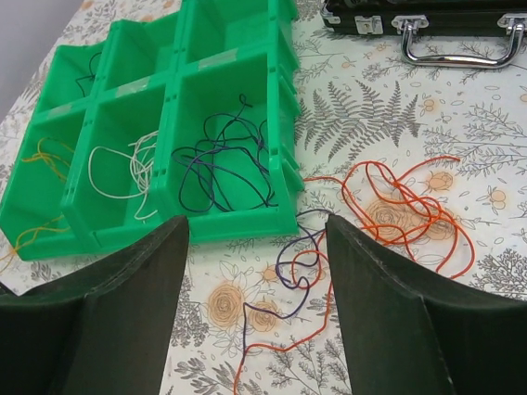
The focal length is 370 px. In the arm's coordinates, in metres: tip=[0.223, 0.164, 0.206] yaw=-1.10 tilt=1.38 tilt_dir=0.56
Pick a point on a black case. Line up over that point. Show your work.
Black case: at (481, 17)
Spot straight below the gripper: (353, 298)
Error right in the picture ≈ 0.152 m
Error up in the picture ≈ 0.238 m
Picture right, in the arm's axes = (cos(yaw), sin(yaw)) = (cos(-1.10), sin(-1.10)) = (0.454, -0.891)
Picture up, in the arm's axes = (-sin(yaw), cos(yaw)) = (0.891, 0.454)
Move = error right × picture right + error up × picture up = 0.152 × (0.454, -0.891) + 0.238 × (0.891, 0.454) = (0.281, -0.027) m
Goal = tip + move = (0.223, 0.164) + (0.281, -0.027) = (0.504, 0.137) m
Length of the move = √(0.281² + (-0.027)²) = 0.282 m
Lined up before the move (within 0.02 m)? 0.282 ≥ 0.02, so no
